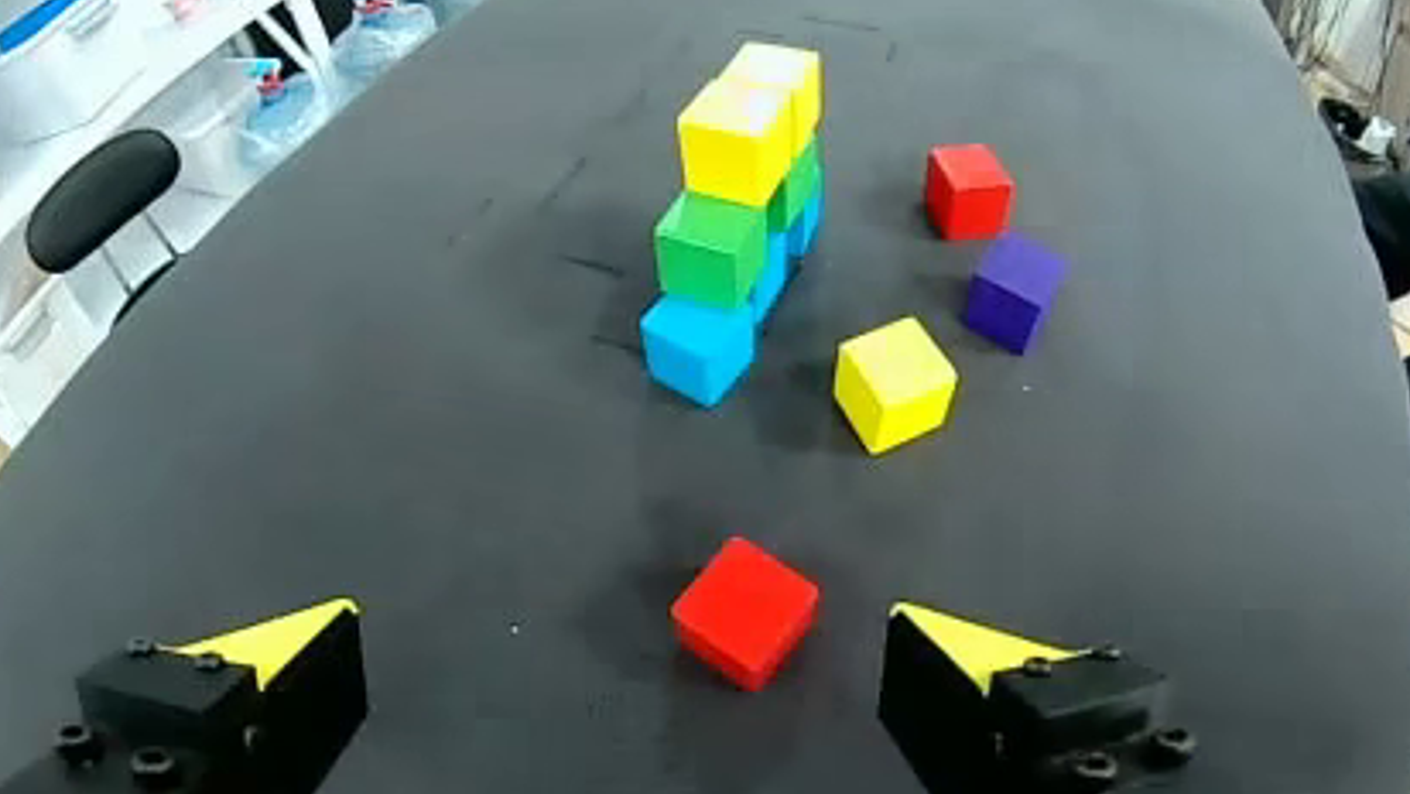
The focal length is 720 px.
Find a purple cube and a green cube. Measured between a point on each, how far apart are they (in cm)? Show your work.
Purple cube: pixel (1014, 285), depth: about 24.0 cm
Green cube: pixel (710, 241), depth: about 23.7 cm
Offset across the image: about 11.8 cm
Depth offset = 24.0 - 23.7 = 0.3 cm
Straight-line distance = sqrt(offset across the image^2 + depth offset^2) = sqrt(11.8^2 + 0.3^2) = 11.8 cm
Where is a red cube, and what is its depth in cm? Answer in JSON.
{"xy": [740, 617], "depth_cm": 18.5}
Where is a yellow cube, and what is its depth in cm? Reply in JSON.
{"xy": [894, 371], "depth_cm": 22.7}
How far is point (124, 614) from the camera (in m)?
0.242
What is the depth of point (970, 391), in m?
0.250
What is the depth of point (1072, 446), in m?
0.227
